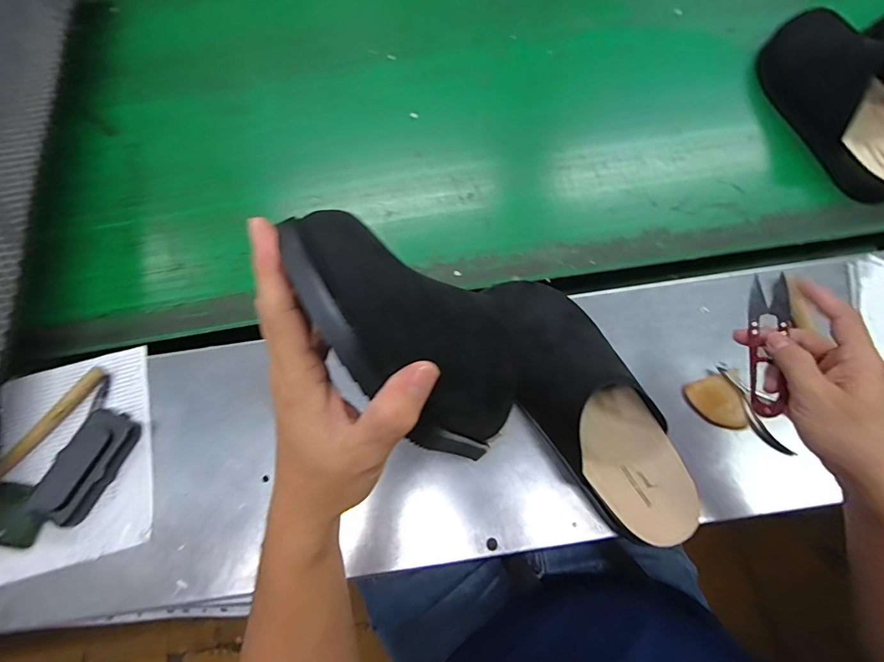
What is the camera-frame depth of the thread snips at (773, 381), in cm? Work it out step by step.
Edge pixels: (781, 272), (774, 417)
Physical size parallel to the image plane ≈ 12.0 cm
Apparent size = √((781 - 774)² + (417 - 272)²) = 145 px
Focal length ≈ 440 px
Distance = focal length · physical size / apparent size = 440 · 12.0 / 145 = 36.4 cm
